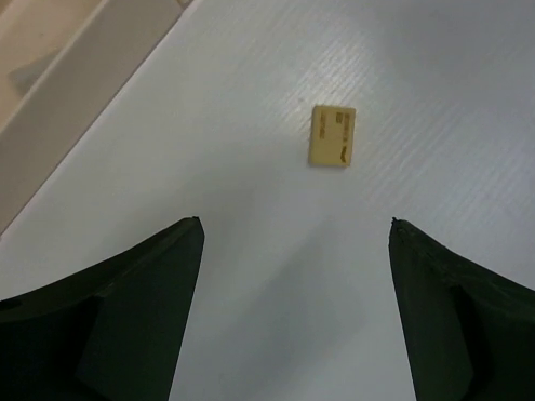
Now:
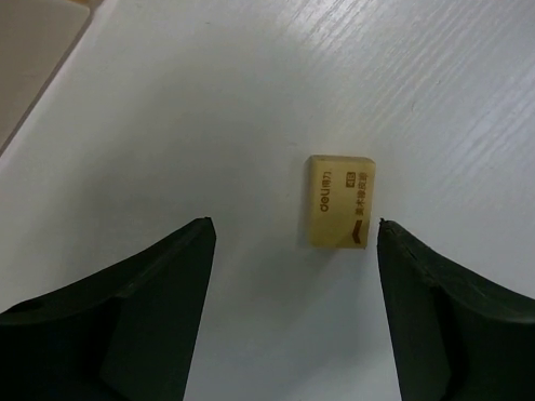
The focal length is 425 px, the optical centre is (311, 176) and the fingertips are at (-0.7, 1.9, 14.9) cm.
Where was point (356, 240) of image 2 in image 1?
[342, 160]
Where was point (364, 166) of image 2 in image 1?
[348, 110]
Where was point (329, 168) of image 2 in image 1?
[324, 109]
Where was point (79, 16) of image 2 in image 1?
[176, 11]
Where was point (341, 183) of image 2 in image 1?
[332, 119]
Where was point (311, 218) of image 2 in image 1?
[313, 145]
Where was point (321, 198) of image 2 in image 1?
[320, 130]
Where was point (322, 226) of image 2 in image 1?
[319, 150]
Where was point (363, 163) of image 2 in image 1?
[347, 109]
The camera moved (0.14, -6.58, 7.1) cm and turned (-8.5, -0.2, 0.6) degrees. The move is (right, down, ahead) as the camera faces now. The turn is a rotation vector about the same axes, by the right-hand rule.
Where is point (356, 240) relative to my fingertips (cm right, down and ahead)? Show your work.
Same point in image 1: (342, 160)
Lens distortion: small
With the camera's turn undone = (342, 160) rotated by (8.5, 0.2, -0.6) degrees = (344, 96)
Parallax in y = 96 - 240 = -144 px
Pixels from centre = 96 - 176 = -80 px
Depth = (focal length * move down - pixels from centre * move ahead) / parallax = (425 * (-6.58) - (-80) * 7.1) / (-144) = (-2796.5 - (-568)) / (-144) = -2228.5 / (-144) = 15.5 cm
Right of the camera = (x - centre x) * depth / focal length = (356 - 311) * 15.5 / 425 = 1.6 cm
Down from the camera = (y - centre y) * depth / focal length = (240 - 176) * 15.5 / 425 = 2.3 cm
From the fingertips = (right, down, depth) - fingertips = (1.6, 2.3, 15.5) - (-0.7, 1.9, 14.9) = (2.3, 0.4, 0.6) cm
Would the fingertips close on that exact spot? maybe
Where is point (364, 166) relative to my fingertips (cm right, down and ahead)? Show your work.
Same point in image 1: (348, 110)
Lens distortion: small
With the camera's turn undone = (348, 110) rotated by (8.5, 0.2, -0.6) degrees = (350, 43)
Parallax in y = 43 - 166 = -123 px
Pixels from centre = 43 - 176 = -133 px
Depth = (focal length * move down - pixels from centre * move ahead) / parallax = (425 * (-6.58) - (-133) * 7.1) / (-123) = (-2796.5 - (-944.3)) / (-123) = -1852.2 / (-123) = 15.1 cm
Right of the camera = (x - centre x) * depth / focal length = (364 - 311) * 15.1 / 425 = 1.9 cm
Down from the camera = (y - centre y) * depth / focal length = (166 - 176) * 15.1 / 425 = -0.4 cm
From the fingertips = (right, down, depth) - fingertips = (1.9, -0.4, 15.1) - (-0.7, 1.9, 14.9) = (2.6, -2.3, 0.2) cm
Would the fingertips close on that exact spot? no
